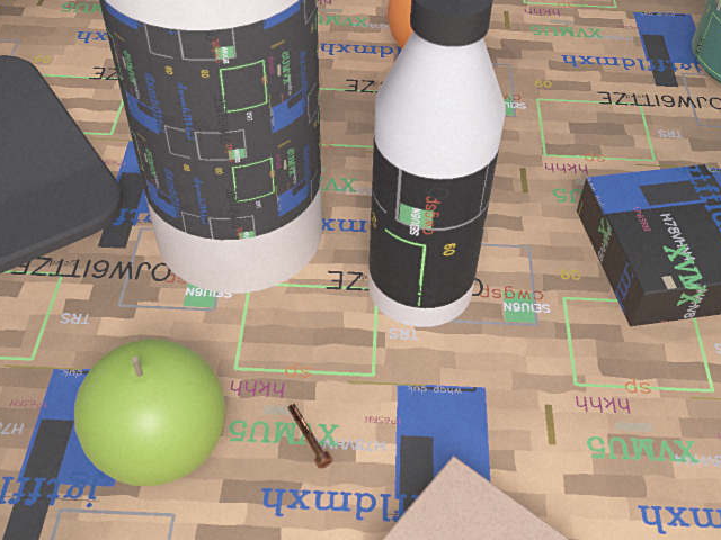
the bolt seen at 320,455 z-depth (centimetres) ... 37.7
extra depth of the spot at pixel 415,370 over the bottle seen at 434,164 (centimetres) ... 6.5
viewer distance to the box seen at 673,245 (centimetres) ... 43.3
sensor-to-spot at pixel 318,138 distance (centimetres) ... 41.3
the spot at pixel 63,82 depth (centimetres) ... 55.0
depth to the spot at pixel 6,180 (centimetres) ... 47.8
